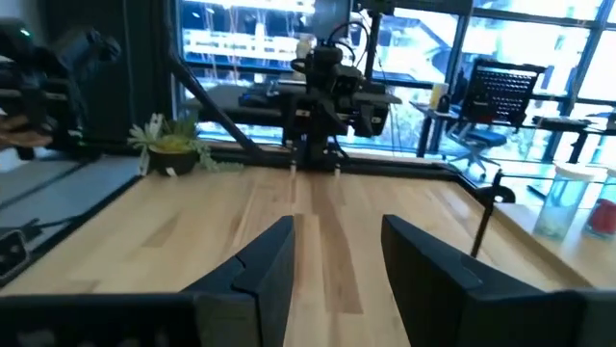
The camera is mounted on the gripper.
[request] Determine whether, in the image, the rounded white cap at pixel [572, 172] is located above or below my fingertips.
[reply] above
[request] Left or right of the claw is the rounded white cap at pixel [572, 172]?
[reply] right
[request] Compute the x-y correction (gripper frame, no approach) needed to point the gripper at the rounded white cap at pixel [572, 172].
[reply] right 19.2 centimeters, then down 2.8 centimeters
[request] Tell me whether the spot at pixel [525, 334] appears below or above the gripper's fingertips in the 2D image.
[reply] below
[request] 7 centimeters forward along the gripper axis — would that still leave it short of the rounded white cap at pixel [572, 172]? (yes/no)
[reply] yes
